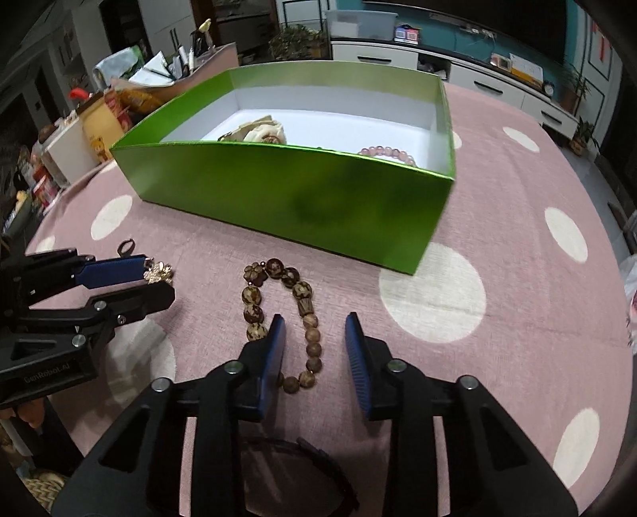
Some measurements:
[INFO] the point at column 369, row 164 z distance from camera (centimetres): 9.0
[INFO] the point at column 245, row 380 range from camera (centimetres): 7.4
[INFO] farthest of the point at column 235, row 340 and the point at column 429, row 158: point at column 429, row 158
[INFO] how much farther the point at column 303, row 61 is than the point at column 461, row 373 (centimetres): 11.3
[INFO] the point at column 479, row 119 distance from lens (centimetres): 26.9
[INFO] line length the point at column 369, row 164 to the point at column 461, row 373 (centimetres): 11.6
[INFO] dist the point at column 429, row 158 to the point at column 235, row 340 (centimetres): 21.2
